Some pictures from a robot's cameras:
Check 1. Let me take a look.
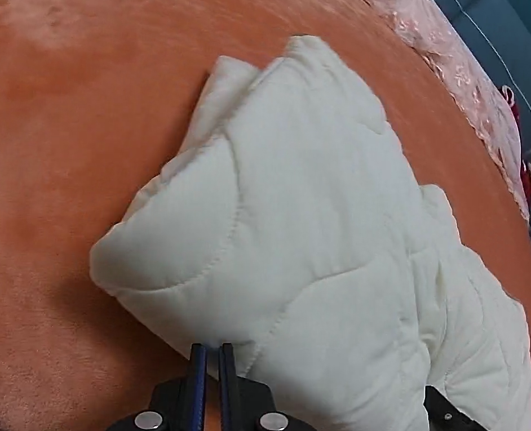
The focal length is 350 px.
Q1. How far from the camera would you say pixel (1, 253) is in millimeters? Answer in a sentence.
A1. From the lens, pixel (1, 253) is about 119 mm away.

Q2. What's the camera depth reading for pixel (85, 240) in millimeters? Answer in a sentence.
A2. In camera coordinates, pixel (85, 240) has a depth of 148 mm.

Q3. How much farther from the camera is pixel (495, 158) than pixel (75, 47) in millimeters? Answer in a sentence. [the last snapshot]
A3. Pixel (495, 158) is more remote from the camera than pixel (75, 47) by 1133 mm.

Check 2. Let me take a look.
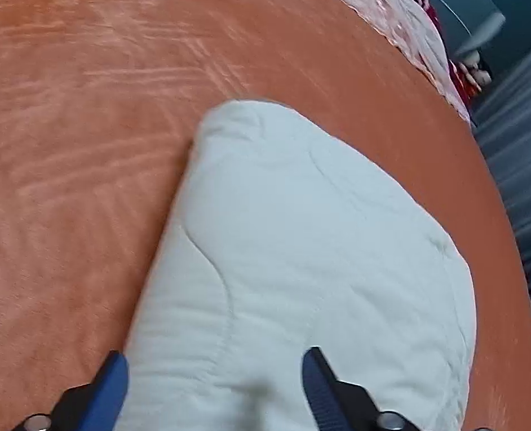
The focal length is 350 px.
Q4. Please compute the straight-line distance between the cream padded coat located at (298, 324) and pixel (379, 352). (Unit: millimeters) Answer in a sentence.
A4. The distance separating the cream padded coat located at (298, 324) and pixel (379, 352) is roughly 52 mm.

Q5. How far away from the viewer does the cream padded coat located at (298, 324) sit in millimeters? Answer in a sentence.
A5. From the lens, the cream padded coat located at (298, 324) is about 157 mm away.

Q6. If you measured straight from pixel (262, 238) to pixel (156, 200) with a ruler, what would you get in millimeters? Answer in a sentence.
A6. Between pixel (262, 238) and pixel (156, 200), the distance is 103 mm.

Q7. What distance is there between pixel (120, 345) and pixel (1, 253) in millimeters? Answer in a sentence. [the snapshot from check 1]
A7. Taking depth into account, pixel (120, 345) and pixel (1, 253) are 69 mm apart.

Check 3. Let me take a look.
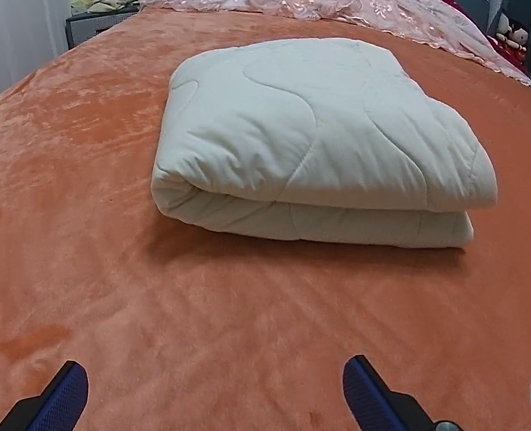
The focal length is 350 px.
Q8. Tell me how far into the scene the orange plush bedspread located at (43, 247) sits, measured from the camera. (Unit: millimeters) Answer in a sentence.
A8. The photo places the orange plush bedspread located at (43, 247) at a depth of 233 mm.

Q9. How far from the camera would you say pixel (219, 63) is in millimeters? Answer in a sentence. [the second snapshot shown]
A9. As far as I can tell, pixel (219, 63) is 392 mm from the camera.

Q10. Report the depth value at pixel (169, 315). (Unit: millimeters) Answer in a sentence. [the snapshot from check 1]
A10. The distance from the camera to pixel (169, 315) comes out to 114 mm.

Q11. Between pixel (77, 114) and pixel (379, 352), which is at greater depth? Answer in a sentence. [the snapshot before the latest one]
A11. As for pixel (77, 114) and pixel (379, 352), the farther away is pixel (77, 114).

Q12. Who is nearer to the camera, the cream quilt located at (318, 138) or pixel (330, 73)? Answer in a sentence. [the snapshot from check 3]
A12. Of the cream quilt located at (318, 138) and pixel (330, 73), nearest the camera position is the cream quilt located at (318, 138).

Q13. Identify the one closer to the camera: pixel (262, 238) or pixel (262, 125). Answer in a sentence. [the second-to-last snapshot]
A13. For pixel (262, 238) versus pixel (262, 125), closer to the camera is pixel (262, 238).

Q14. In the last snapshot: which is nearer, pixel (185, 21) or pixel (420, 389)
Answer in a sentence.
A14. Comparing pixel (185, 21) with pixel (420, 389), the nearer to the camera is pixel (420, 389).

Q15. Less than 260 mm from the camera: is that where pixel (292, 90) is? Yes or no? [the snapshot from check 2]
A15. no

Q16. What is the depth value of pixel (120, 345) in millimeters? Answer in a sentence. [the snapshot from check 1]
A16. From the lens, pixel (120, 345) is about 136 mm away.

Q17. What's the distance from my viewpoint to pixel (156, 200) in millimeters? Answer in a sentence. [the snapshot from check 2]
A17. In camera coordinates, pixel (156, 200) has a depth of 245 mm.

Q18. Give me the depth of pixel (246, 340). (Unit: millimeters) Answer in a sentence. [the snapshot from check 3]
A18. Relative to the camera, pixel (246, 340) sits at a depth of 196 mm.

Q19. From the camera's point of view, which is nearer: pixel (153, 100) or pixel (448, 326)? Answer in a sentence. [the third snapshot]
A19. Of the two, pixel (153, 100) and pixel (448, 326), the one nearest the camera is pixel (448, 326).

